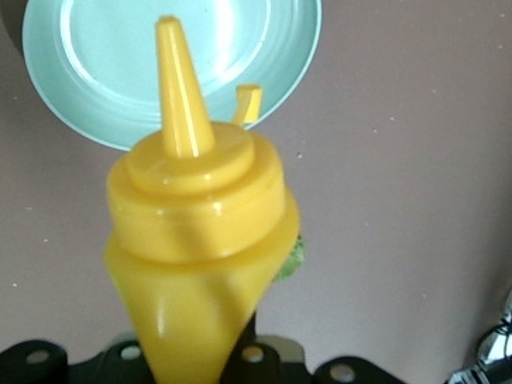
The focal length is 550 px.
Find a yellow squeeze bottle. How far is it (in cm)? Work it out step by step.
Position in the image: (202, 204)
Opposite edges: (112, 214), (280, 268)
Apparent span = √((280 - 112)² + (268 - 214)²) = 176 px
Real span ≈ 3.6 cm
Distance = focal length × real span / apparent span = 550 × 3.6 / 176 = 11.2 cm
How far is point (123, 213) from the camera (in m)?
0.109
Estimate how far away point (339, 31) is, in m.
0.435
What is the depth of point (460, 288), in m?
0.835
